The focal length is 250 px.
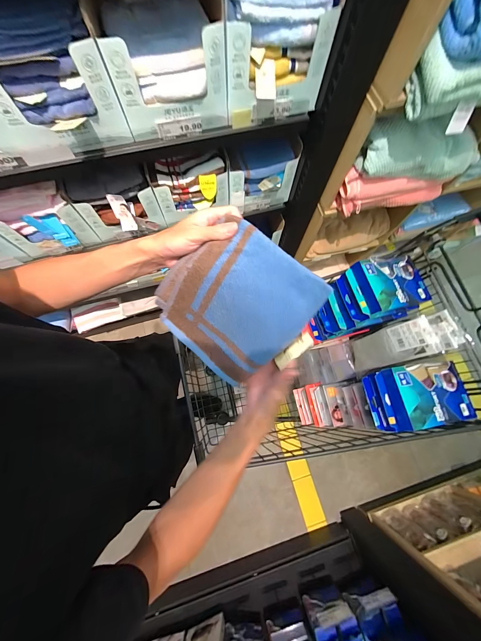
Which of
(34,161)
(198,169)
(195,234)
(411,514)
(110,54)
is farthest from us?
(411,514)

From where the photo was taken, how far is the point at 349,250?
1139 mm

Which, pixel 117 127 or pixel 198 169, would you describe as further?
pixel 198 169

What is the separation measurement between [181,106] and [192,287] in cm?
40.9

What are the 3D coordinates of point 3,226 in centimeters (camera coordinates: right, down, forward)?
(-59.0, -23.5, 61.1)

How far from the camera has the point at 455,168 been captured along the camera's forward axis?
690mm

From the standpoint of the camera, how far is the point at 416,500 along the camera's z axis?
110.1 cm

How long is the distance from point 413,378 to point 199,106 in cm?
73.2

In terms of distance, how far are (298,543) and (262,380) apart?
1142 millimetres

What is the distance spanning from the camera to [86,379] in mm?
301

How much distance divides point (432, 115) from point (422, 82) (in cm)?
7.1

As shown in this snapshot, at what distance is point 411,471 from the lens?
4.330 feet

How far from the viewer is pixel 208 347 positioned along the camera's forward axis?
13.72 inches

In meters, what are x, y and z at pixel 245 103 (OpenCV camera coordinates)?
(0.011, -0.446, 0.504)

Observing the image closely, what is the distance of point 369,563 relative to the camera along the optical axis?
93.5 centimetres

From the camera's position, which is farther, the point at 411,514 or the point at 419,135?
the point at 411,514

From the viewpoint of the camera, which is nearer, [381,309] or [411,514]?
[381,309]

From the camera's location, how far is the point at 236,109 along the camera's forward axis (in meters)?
0.511

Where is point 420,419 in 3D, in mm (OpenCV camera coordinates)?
(380, 210, 519)

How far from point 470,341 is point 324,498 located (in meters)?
1.124

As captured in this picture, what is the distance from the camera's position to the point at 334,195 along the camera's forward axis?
757 mm

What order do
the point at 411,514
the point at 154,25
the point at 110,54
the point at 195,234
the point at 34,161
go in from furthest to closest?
the point at 411,514
the point at 34,161
the point at 154,25
the point at 110,54
the point at 195,234

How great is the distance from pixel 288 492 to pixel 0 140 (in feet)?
5.055
